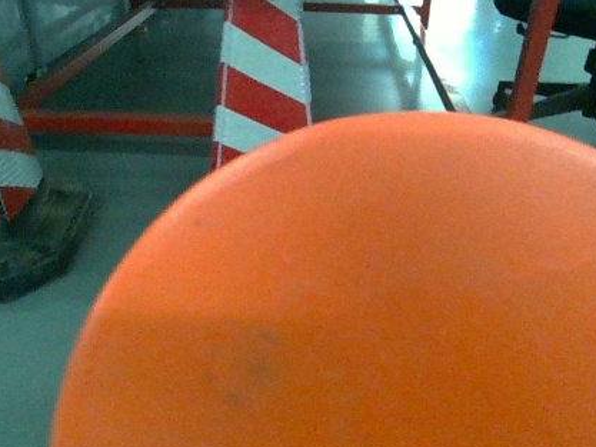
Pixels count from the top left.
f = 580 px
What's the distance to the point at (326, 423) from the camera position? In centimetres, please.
~6.2 centimetres
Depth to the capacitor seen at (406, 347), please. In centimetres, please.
~6.5 centimetres
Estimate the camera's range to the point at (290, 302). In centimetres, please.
~6.9 centimetres
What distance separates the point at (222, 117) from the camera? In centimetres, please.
~93.4 centimetres
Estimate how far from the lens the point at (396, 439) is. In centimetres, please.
~6.1 centimetres
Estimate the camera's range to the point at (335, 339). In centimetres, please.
~6.6 centimetres
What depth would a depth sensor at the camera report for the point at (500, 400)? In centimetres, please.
~6.2 centimetres
